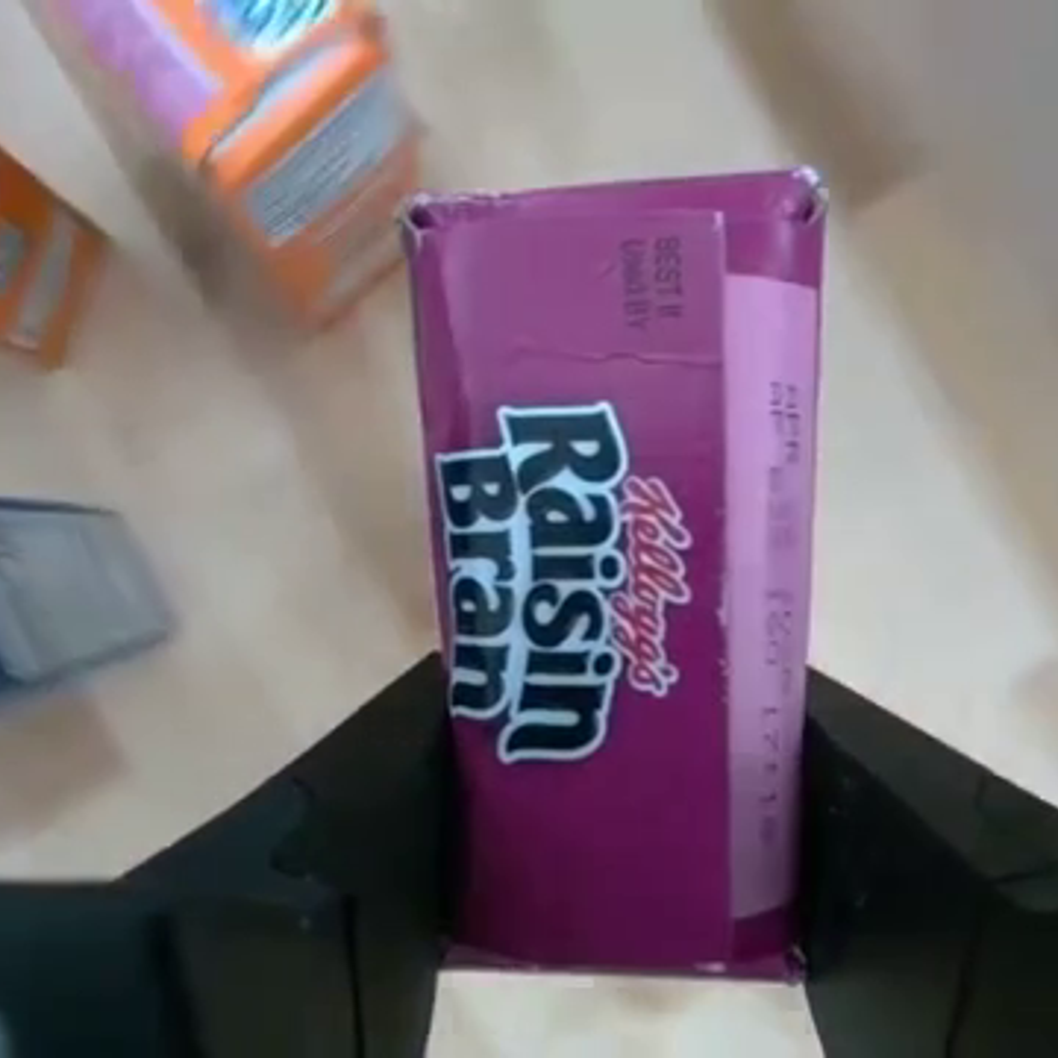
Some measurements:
Whats the length of the purple raisin bran box near (x=621, y=295)
I need it in m. Roughly is fine. Digits only. 0.07
How wide must the gripper open to fit around the purple raisin bran box near (x=621, y=295)? I need it in m. Roughly is fine. Digits only. 0.03
Find the depth of the purple raisin bran box near (x=621, y=295). I need it in m. Roughly is fine. Digits only. 0.08
